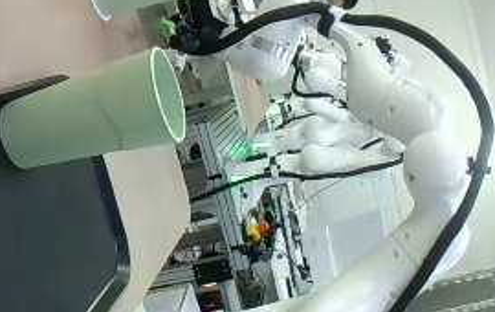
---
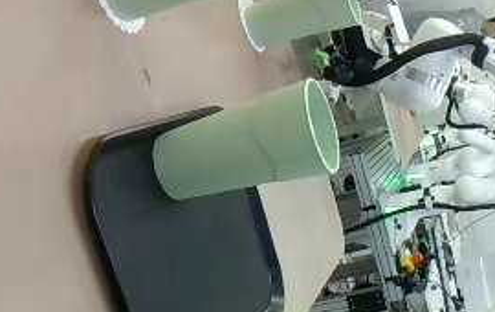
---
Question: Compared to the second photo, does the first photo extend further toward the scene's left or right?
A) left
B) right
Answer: B)

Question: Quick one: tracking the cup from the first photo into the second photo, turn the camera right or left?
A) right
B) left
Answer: A)

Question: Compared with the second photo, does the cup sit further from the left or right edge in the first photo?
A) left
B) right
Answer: B)

